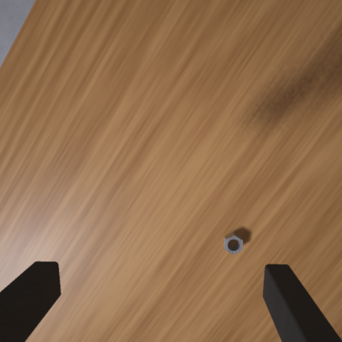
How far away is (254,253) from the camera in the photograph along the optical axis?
7.22 inches

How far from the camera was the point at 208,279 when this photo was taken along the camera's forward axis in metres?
0.190

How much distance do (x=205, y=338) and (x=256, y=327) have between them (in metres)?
0.042

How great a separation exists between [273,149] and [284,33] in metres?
0.077

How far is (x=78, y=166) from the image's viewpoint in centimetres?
18.9

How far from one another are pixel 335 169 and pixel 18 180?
23.2cm

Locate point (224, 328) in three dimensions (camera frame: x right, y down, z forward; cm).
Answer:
(4.2, 12.5, 19.5)

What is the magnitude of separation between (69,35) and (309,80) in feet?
0.546

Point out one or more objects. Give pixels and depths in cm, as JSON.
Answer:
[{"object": "nut", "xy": [233, 248], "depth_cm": 18.1}]

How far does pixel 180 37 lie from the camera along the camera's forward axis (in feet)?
0.553

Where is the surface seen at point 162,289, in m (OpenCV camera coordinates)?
(-0.006, 0.092, 0.196)

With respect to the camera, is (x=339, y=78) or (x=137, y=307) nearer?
(x=339, y=78)

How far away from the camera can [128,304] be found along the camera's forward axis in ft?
0.658

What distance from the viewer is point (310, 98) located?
164mm

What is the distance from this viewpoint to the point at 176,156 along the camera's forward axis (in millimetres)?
180

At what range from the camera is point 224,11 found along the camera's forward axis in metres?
0.163
